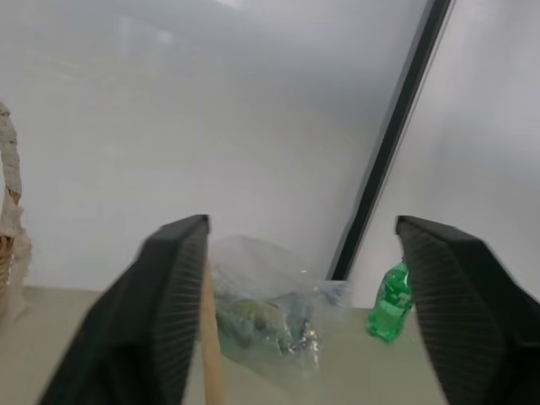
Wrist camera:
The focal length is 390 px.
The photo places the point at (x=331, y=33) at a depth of 80.4 cm.
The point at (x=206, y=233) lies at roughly 10.1 cm from the camera.
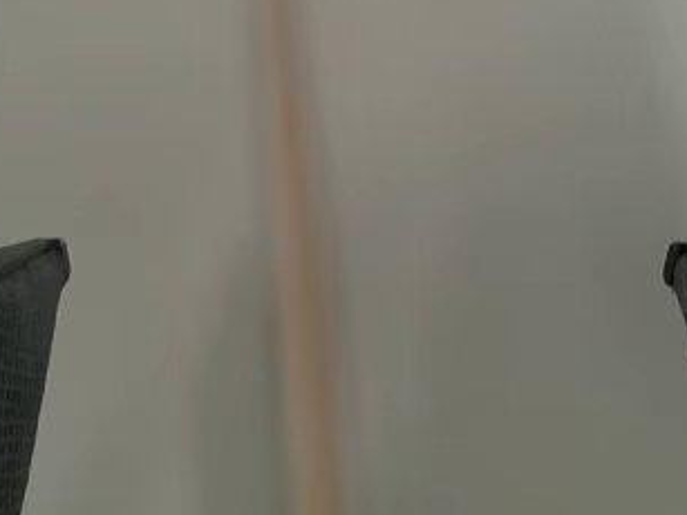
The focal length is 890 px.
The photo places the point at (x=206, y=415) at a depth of 15.2 cm.
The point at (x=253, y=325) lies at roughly 16.2 cm from the camera.
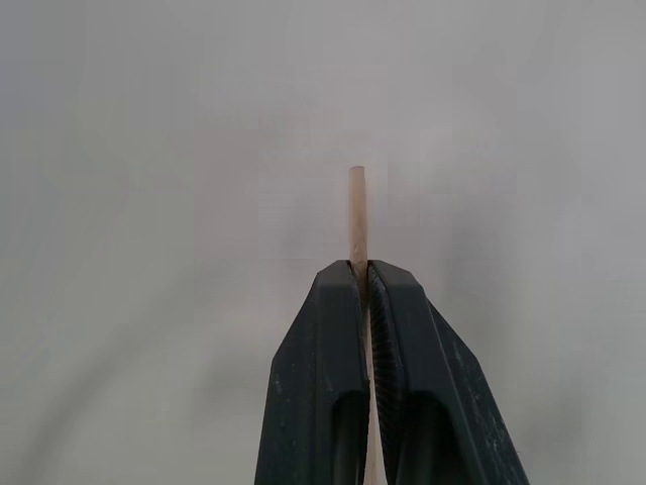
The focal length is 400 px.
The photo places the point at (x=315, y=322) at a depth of 7.0 cm.
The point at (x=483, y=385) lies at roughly 6.4 cm from the camera.
